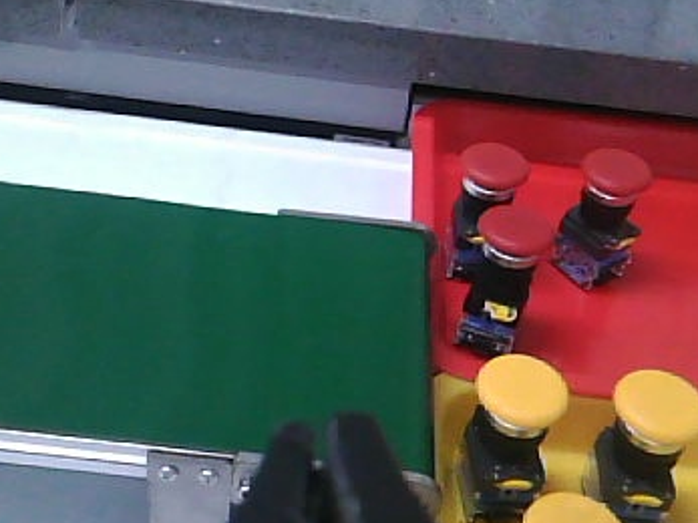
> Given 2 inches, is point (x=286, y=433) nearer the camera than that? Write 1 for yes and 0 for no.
0
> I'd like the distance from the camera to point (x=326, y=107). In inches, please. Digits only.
26.2
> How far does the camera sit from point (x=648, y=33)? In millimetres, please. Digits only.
630
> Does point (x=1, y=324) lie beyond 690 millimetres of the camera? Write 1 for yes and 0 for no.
0
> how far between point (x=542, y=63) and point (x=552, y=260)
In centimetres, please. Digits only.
12.4
